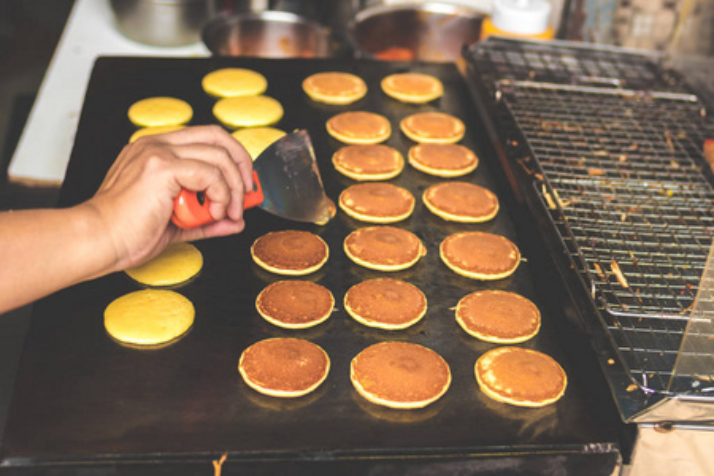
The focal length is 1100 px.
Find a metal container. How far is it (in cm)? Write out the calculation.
Location: (267, 35)
Edges: (203, 32), (329, 38)
Size in the image = √((329 - 203)² + (38 - 32)²) = 126 px
Physical size ≈ 17.9 cm
Depth = focal length × physical size / size in the image = 1100 × 17.9 / 126 = 156.3 cm
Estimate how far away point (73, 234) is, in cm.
90.2
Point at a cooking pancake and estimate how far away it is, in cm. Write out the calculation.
Location: (400, 375)
Edges: (351, 370), (449, 380)
Size in the image = √((449 - 351)² + (380 - 370)²) = 99 px
Physical size ≈ 8.4 cm
Depth = focal length × physical size / size in the image = 1100 × 8.4 / 99 = 93.3 cm
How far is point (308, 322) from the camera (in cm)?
98.3
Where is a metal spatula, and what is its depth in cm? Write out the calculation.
Location: (272, 186)
Edges: (172, 216), (319, 172)
Size in the image = √((319 - 172)² + (216 - 172)²) = 153 px
Physical size ≈ 15.6 cm
Depth = focal length × physical size / size in the image = 1100 × 15.6 / 153 = 112.2 cm
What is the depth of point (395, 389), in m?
0.921
